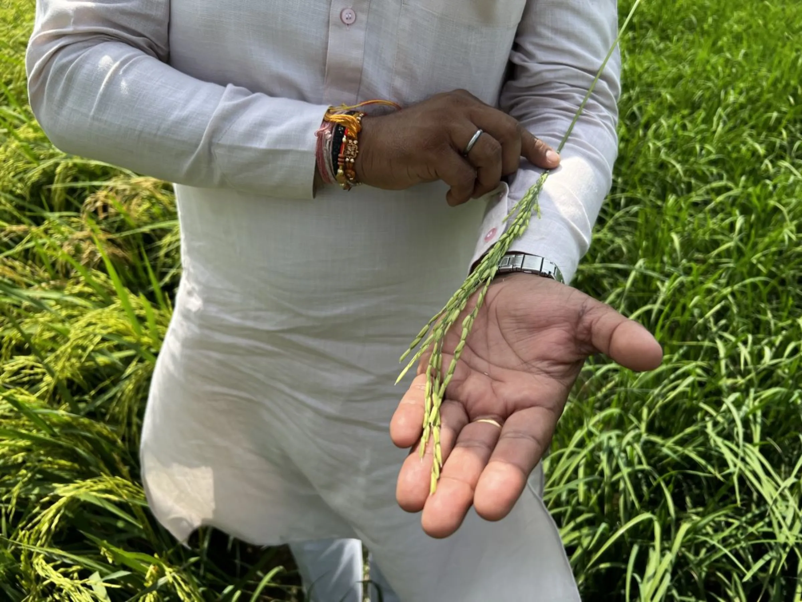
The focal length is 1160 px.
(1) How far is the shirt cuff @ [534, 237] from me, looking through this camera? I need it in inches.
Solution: 43.5 inches
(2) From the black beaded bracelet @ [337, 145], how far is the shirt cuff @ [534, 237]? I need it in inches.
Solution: 8.1 inches
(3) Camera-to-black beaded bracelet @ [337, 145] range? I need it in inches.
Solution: 43.1 inches
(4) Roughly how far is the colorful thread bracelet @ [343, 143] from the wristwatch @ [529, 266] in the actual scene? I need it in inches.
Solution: 8.3 inches
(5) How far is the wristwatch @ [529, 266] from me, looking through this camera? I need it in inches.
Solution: 42.8 inches
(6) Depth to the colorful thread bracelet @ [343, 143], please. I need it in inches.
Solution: 43.1 inches
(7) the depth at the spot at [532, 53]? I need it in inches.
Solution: 46.3 inches
